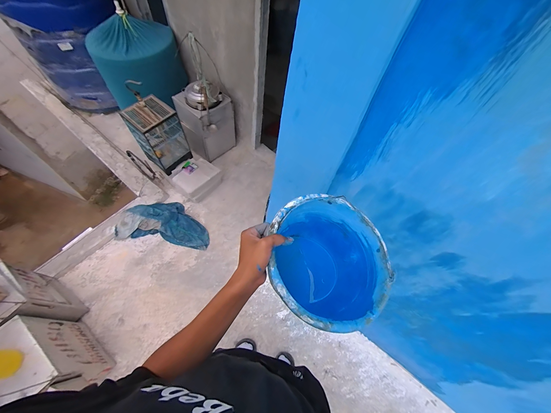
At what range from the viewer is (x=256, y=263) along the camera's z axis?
14.98 inches

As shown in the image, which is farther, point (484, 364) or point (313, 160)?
point (484, 364)

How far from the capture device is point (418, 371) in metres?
1.256

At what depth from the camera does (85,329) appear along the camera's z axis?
129.8 centimetres

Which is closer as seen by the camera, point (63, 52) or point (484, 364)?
point (484, 364)

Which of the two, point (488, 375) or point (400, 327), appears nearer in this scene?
point (488, 375)

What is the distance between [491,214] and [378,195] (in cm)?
22.4

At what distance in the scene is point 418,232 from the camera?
615 mm

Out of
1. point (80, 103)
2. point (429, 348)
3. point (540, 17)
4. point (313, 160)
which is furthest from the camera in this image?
point (80, 103)

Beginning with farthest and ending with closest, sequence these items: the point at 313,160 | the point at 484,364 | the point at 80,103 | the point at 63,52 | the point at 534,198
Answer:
the point at 80,103 > the point at 63,52 > the point at 484,364 > the point at 313,160 > the point at 534,198

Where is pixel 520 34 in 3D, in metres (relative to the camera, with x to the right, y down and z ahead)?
(0.314, -0.221, 0.305)

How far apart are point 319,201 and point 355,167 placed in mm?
196

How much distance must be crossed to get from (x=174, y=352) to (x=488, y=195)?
24.78 inches

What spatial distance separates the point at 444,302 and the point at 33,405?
3.036 feet

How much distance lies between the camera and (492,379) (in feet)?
2.724

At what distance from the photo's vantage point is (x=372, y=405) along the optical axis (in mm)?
1269

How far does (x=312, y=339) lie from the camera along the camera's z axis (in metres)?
1.398

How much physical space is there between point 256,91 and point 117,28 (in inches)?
38.27

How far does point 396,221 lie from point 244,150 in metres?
1.609

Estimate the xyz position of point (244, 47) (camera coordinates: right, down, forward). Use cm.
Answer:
(-19.5, -100.5, 149.8)

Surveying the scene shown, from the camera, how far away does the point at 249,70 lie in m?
1.604

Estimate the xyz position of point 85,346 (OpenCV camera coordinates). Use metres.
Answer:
(-0.928, 0.684, 1.164)

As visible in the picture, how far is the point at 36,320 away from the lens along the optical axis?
3.411ft
